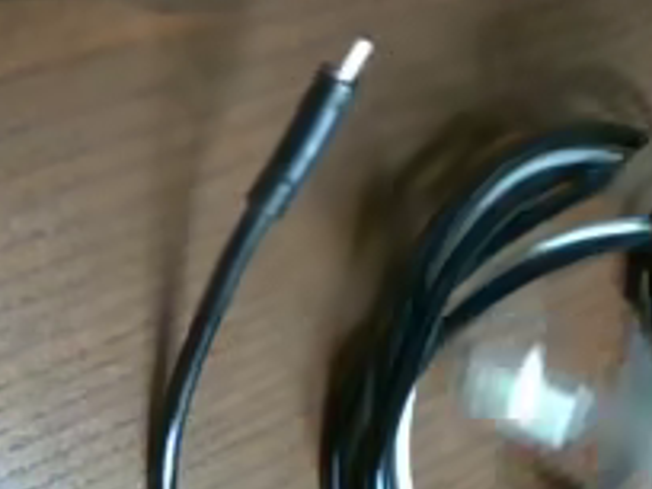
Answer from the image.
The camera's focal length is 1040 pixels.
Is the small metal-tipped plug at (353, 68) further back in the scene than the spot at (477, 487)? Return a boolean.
false
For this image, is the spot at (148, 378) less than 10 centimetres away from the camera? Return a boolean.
false
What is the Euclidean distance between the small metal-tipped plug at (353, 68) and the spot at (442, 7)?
Straight line: 2.6 centimetres.
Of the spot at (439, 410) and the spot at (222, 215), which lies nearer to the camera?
Going with the spot at (222, 215).
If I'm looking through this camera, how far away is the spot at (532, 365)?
The spot at (532, 365) sits about 24.2 centimetres away.
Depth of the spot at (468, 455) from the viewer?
Roughly 23.3 centimetres from the viewpoint.
